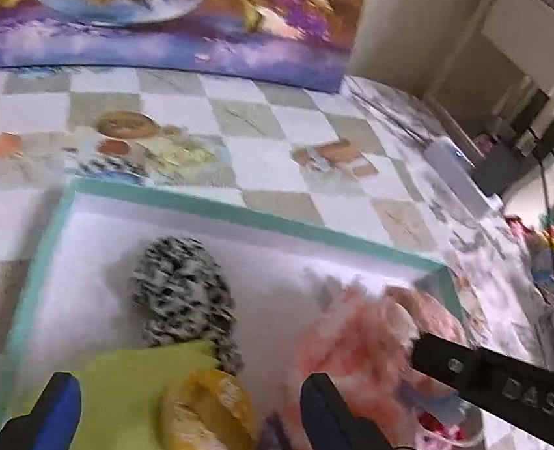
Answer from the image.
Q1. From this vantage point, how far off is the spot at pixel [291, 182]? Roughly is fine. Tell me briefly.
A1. Depth: 348 millimeters.

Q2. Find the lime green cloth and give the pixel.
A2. [125, 415]

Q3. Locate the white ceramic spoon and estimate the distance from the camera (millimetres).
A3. I don't see a white ceramic spoon.

